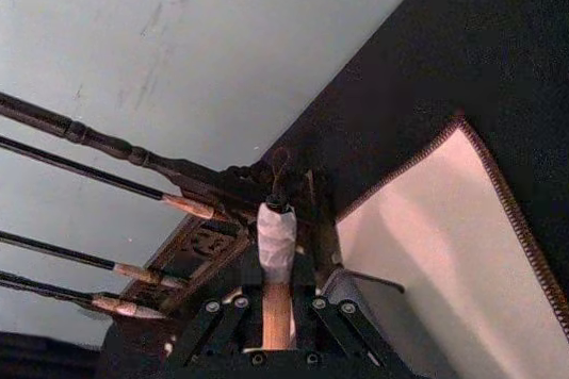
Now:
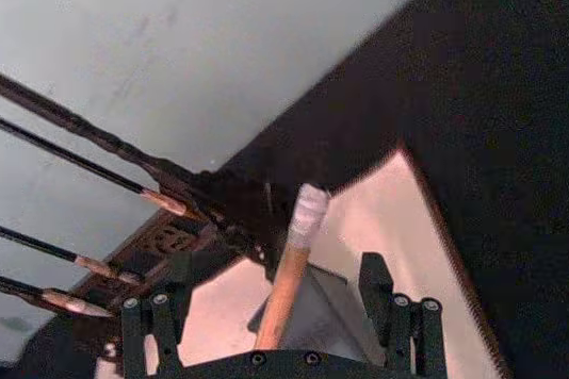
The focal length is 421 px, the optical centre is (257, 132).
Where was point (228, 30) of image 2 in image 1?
[248, 4]
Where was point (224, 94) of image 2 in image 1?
[255, 75]
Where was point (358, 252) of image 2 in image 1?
[415, 251]
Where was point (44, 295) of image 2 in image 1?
[94, 301]
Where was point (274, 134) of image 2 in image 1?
[315, 114]
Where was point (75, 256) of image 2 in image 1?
[113, 264]
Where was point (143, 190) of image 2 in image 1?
[163, 196]
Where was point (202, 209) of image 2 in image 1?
[230, 211]
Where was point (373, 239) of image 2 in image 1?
[433, 232]
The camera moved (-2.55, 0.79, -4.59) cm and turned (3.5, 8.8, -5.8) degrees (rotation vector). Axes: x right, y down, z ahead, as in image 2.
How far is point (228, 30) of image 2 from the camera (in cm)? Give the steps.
In image 1: (248, 4)
Lens distortion: small
Corrected for the turn = (248, 4) rotated by (-3.5, -8.8, 5.8) degrees = (195, 27)
Shift in x = 195 - 228 = -33 px
Pixels from centre = 195 - 257 = -62 px
Depth = (focal length * move right - pixels from centre * move ahead) / shift = (421 * (-2.55) - (-62) * (-4.59)) / (-33) = (-1073.55 - 284.58) / (-33) = -1358.13 / (-33) = 41.2 cm
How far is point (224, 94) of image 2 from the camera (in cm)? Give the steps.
In image 1: (255, 75)
Lens distortion: small
Corrected for the turn = (255, 75) rotated by (-3.5, -8.8, 5.8) degrees = (195, 97)
Shift in x = 195 - 224 = -29 px
Pixels from centre = 195 - 257 = -62 px
Depth = (focal length * move right - pixels from centre * move ahead) / shift = (421 * (-2.55) - (-62) * (-4.59)) / (-29) = (-1073.55 - 284.58) / (-29) = -1358.13 / (-29) = 46.8 cm
